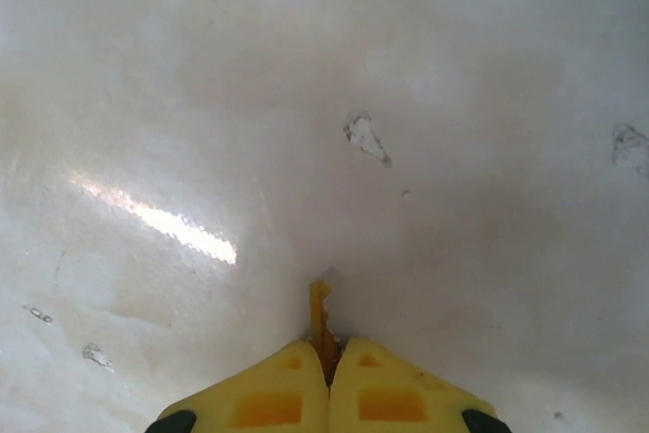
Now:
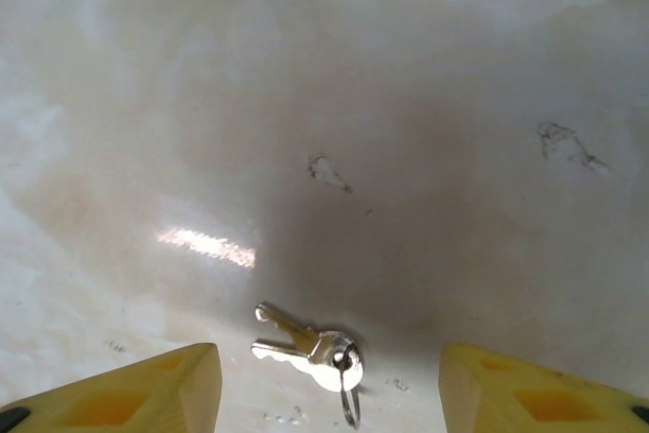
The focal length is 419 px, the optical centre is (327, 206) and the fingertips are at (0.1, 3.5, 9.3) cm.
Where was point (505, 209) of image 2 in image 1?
[556, 214]
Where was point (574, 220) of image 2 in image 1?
[622, 238]
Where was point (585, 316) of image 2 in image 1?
[609, 341]
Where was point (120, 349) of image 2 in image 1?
[44, 318]
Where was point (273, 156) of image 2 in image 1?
[301, 102]
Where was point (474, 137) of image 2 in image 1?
[545, 126]
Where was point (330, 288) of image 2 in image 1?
[342, 276]
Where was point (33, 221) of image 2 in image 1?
out of view
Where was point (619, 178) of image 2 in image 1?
out of view
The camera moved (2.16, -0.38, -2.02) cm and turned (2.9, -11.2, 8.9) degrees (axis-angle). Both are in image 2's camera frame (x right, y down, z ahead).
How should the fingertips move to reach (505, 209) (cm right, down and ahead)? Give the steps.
Same point in image 1: (556, 214)
Lens distortion: small
Without the rotation = (556, 214) rotated by (-2.9, 11.2, -8.9) degrees = (676, 190)
Shift in x = 676 - 505 = 171 px
Pixels from centre = 676 - 327 = 349 px
Depth = (focal length * move right - pixels from centre * move ahead) / shift = (419 * 2.16 - 349 * (-2.02)) / 171 = (905.04 - (-704.98)) / 171 = 1610.02 / 171 = 9.4 cm
Right of the camera = (x - centre x) * depth / focal length = (505 - 327) * 9.4 / 419 = 4.0 cm
Down from the camera = (y - centre y) * depth / focal length = (209 - 206) * 9.4 / 419 = 0.1 cm
From the fingertips = (right, down, depth) - fingertips = (4.0, 0.1, 9.4) - (0.1, 3.5, 9.3) = (3.9, -3.4, 0.1) cm
Would the fingertips close on that exact spot? no
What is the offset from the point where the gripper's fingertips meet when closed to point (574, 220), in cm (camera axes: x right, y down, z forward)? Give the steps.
Same point in image 1: (622, 238)
Lens distortion: small
Without the rotation = (622, 238) rotated by (-2.9, 11.2, -8.9) degrees = (771, 205)
Shift in x = 771 - 574 = 197 px
Pixels from centre = 771 - 327 = 444 px
Depth = (focal length * move right - pixels from centre * move ahead) / shift = (419 * 2.16 - 444 * (-2.02)) / 197 = (905.04 - (-896.88)) / 197 = 1801.92 / 197 = 9.1 cm
Right of the camera = (x - centre x) * depth / focal length = (574 - 327) * 9.1 / 419 = 5.4 cm
Down from the camera = (y - centre y) * depth / focal length = (220 - 206) * 9.1 / 419 = 0.3 cm
From the fingertips = (right, down, depth) - fingertips = (5.4, 0.3, 9.1) - (0.1, 3.5, 9.3) = (5.3, -3.2, -0.2) cm
Would the fingertips close on that exact spot? no
